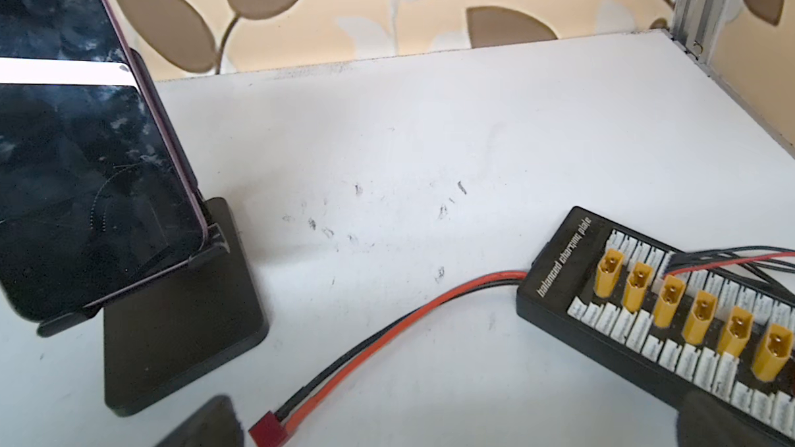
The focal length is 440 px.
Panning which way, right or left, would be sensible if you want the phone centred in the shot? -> left
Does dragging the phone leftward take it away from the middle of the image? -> yes
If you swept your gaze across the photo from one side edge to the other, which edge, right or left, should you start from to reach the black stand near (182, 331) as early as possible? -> left
